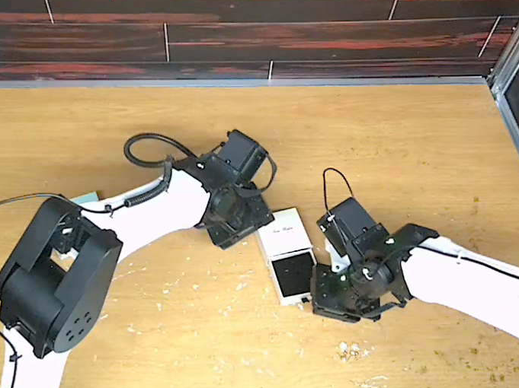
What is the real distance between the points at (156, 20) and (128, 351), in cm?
61.3
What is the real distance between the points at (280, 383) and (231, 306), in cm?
13.8
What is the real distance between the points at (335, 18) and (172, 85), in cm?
36.8
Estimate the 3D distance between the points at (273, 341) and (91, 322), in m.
0.414
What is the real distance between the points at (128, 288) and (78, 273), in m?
0.446
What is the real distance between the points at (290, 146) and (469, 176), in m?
0.345
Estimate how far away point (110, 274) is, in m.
0.534
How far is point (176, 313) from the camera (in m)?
0.907
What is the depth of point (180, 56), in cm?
119.7
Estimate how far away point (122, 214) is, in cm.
57.4
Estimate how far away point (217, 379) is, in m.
0.845
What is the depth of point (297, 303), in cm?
90.5
